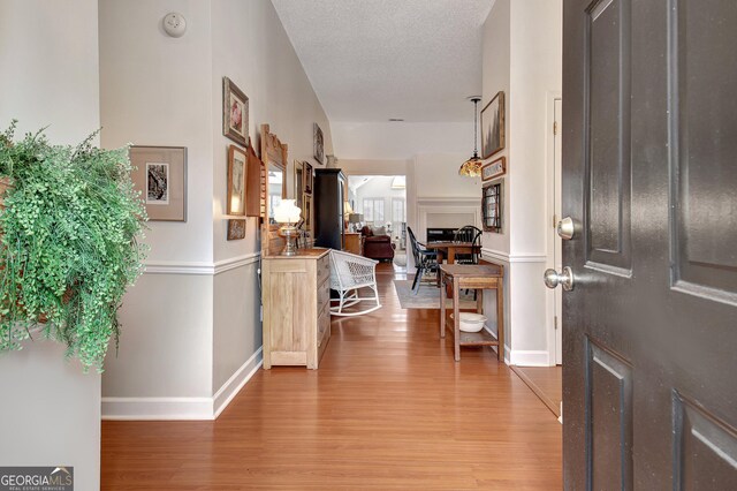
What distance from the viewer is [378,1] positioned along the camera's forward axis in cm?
343

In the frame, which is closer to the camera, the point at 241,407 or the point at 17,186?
the point at 17,186

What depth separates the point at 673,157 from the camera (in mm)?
644

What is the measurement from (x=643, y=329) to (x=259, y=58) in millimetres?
3195

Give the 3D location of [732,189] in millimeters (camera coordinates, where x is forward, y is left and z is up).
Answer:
(530, -487, 75)

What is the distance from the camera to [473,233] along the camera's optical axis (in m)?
7.73

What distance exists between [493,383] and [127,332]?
7.83 ft

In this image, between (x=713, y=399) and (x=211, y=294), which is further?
(x=211, y=294)

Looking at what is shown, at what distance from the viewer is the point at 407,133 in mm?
8211

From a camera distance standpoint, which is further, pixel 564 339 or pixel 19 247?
pixel 564 339

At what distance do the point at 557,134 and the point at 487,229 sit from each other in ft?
3.49

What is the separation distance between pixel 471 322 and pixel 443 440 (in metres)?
1.72

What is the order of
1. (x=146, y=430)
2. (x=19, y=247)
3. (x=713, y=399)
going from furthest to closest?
(x=146, y=430), (x=19, y=247), (x=713, y=399)

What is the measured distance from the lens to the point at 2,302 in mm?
831

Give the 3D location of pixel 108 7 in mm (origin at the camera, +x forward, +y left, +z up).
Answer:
(2244, 1470, 1346)

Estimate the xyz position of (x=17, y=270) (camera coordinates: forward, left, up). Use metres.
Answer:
(0.81, 0.72, -0.05)

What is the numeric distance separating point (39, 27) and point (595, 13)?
143 cm

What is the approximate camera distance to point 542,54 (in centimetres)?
313

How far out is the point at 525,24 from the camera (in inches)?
122

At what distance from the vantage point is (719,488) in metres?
0.56

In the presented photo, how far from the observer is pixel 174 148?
228 centimetres

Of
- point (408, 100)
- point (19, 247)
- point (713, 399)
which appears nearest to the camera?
point (713, 399)

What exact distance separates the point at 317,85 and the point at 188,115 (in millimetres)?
3613
